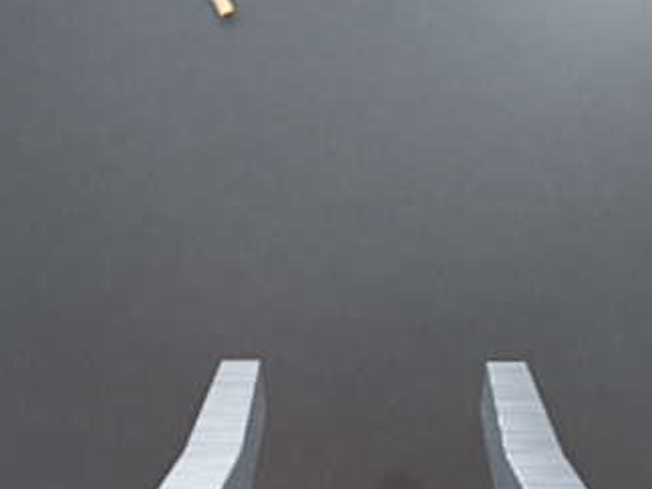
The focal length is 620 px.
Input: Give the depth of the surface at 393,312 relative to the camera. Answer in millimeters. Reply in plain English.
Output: Roughly 174 millimetres.
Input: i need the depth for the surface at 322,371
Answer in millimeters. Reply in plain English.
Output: 180 millimetres.
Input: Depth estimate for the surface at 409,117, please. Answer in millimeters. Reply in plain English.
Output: 169 millimetres, roughly.
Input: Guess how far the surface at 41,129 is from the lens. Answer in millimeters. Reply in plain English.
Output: The camera is 193 millimetres from the surface at 41,129.
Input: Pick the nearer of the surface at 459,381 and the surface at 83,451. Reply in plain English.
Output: Closer: the surface at 459,381
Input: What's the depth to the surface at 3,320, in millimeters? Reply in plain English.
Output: Roughly 200 millimetres.
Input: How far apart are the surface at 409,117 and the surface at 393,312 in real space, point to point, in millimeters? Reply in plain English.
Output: About 54 millimetres apart.
